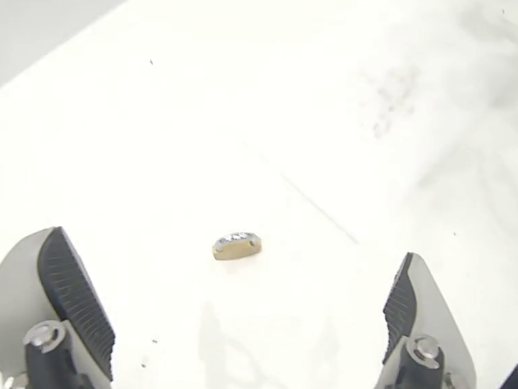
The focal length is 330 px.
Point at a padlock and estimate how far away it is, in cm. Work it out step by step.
Pixel: (235, 245)
Endpoints: (211, 250), (261, 241)
Span in the image = √((261 − 211)² + (250 − 241)²) = 51 px
Real span ≈ 4.6 cm
Depth = focal length × real span / span in the image = 330 × 4.6 / 51 = 29.8 cm
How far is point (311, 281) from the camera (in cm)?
31.6
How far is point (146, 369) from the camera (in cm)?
29.4
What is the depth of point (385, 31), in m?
0.383
